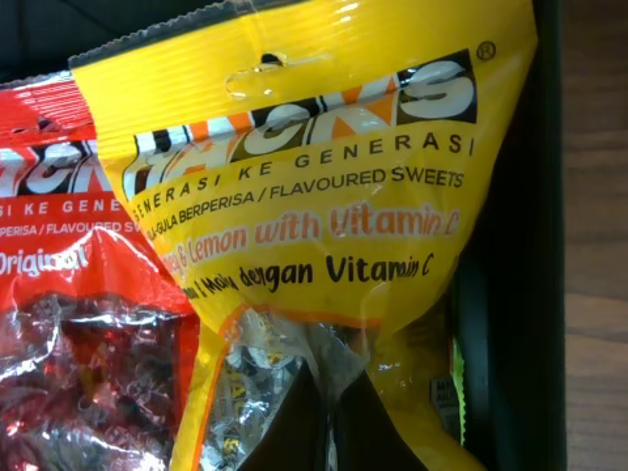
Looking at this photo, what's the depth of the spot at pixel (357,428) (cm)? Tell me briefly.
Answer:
It's about 6.2 centimetres away.
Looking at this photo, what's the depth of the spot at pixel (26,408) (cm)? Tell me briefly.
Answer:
It's about 13.9 centimetres away.
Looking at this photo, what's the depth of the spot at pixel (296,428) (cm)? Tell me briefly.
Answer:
It's about 6.3 centimetres away.
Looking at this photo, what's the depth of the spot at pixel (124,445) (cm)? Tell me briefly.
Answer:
It's about 13.5 centimetres away.
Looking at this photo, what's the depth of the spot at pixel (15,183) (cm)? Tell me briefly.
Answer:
It's about 13.1 centimetres away.
